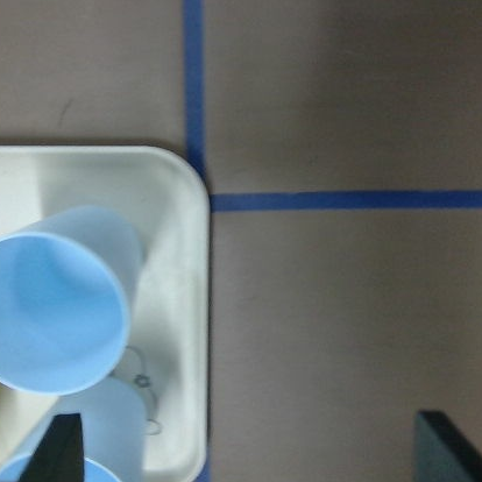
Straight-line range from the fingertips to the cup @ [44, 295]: 16.3 cm.
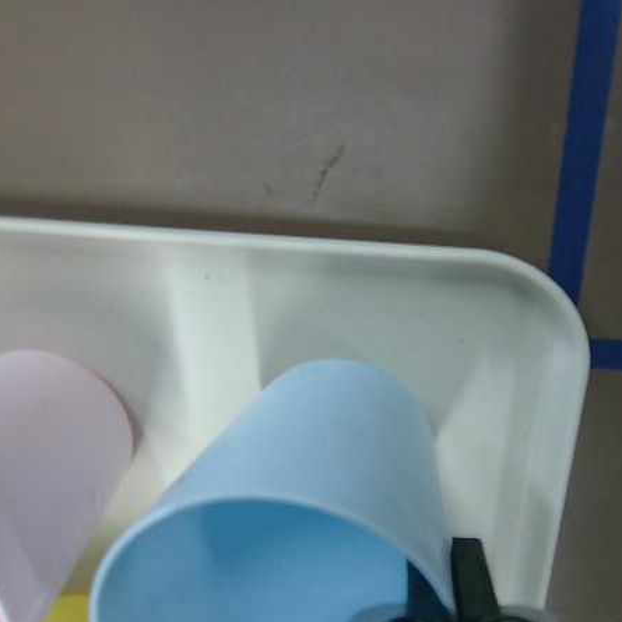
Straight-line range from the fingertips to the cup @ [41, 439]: 11.2 cm.
